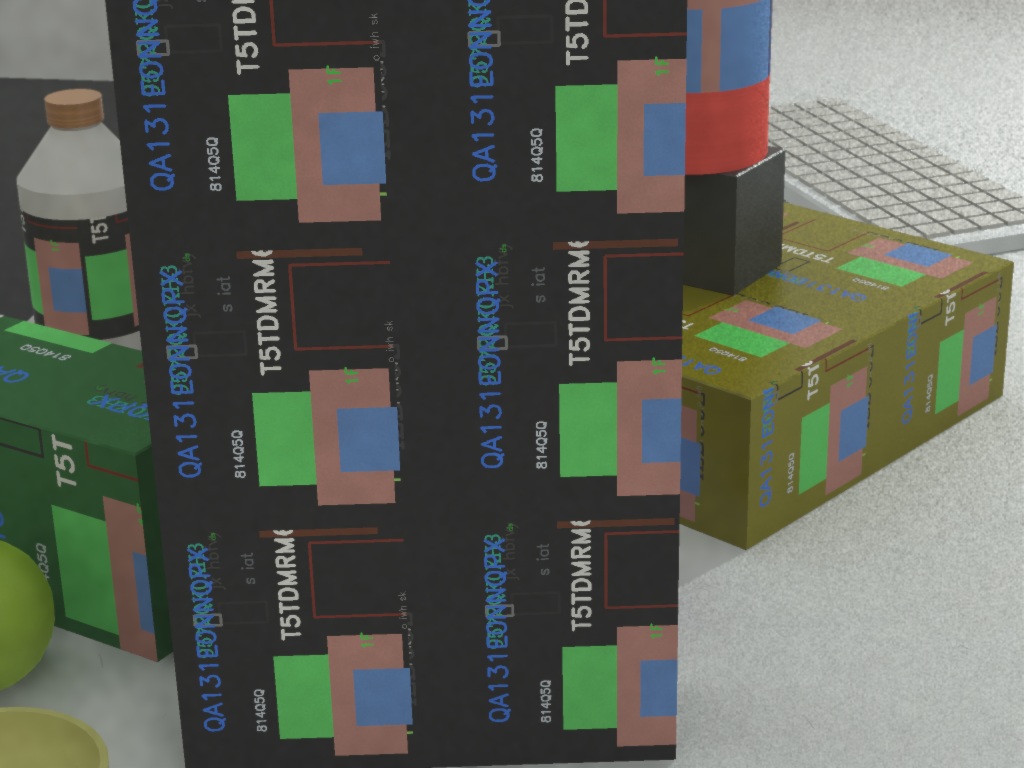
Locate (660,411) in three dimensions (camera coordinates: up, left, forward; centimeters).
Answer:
(-1.0, -5.2, 70.2)

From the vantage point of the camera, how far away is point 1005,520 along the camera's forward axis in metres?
0.930

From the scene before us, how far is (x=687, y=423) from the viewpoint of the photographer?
90.8 centimetres

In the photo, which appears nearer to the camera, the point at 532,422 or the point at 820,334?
the point at 532,422

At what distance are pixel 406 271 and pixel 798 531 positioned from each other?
1.033ft

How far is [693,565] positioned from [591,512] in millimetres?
191

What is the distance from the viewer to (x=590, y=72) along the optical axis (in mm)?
652

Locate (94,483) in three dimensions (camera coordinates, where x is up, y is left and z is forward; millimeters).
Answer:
(-40, 168, 812)

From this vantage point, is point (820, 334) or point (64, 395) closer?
point (64, 395)

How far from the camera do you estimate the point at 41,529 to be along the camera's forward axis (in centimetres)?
84.1

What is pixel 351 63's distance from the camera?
0.649 metres

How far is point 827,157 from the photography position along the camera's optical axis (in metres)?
1.371

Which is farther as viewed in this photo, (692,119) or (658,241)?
(692,119)

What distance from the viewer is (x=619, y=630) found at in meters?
0.738

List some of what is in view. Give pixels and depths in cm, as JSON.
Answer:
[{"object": "bottle", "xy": [79, 224], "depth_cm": 108.0}]

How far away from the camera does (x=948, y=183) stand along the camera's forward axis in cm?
131.4

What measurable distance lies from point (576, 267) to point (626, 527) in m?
0.101

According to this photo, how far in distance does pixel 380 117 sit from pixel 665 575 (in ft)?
0.648
